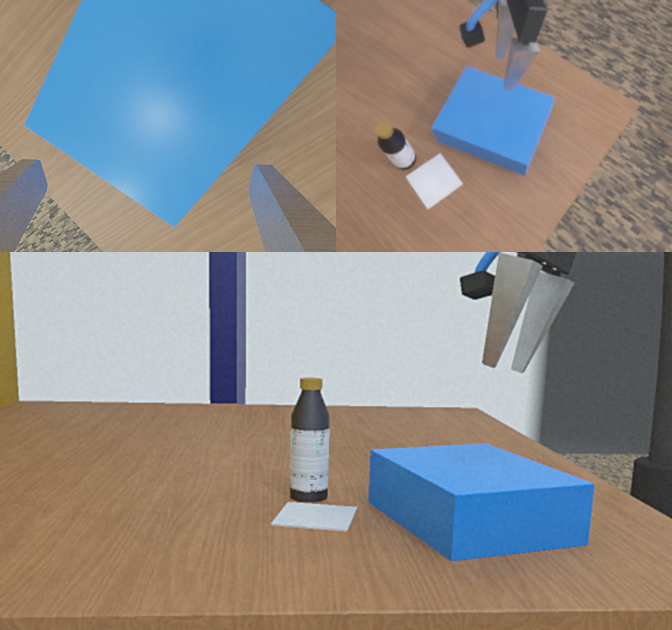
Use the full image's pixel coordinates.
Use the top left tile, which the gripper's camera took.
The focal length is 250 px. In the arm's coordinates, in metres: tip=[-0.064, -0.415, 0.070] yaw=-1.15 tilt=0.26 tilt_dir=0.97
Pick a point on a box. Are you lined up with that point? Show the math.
Box: at (174, 88)
Going straight down, the gripper lands at: (181, 108)
Error right in the image ~ -0.005 m
Error up in the image ~ 0.018 m
Image right, in the arm's axes = (cos(yaw), sin(yaw)) = (cos(-1.15), sin(-1.15)) = (0.408, -0.913)
Image up, in the arm's axes = (-sin(yaw), cos(yaw)) = (0.913, 0.408)
Move = error right * image right + error up * image up = -0.005 * (0.408, -0.913) + 0.018 * (0.913, 0.408) = (0.014, 0.012) m
Goal = tip + move = (-0.064, -0.415) + (0.014, 0.012) = (-0.050, -0.403) m
Distance to move = sqrt(0.014**2 + 0.012**2) = 0.018 m
Lined up (within 0.02 m)? 0.018 < 0.02, so yes
